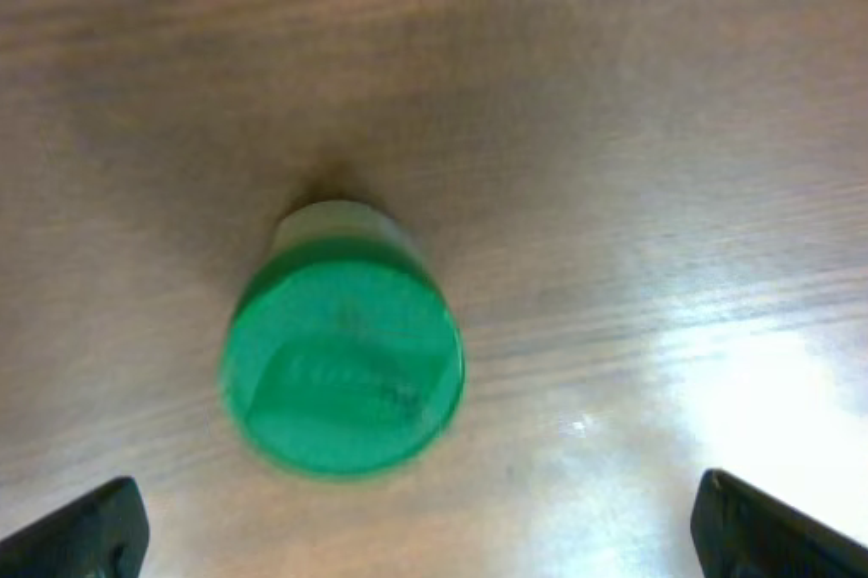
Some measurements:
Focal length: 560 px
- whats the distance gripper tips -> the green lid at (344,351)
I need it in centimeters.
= 5.2
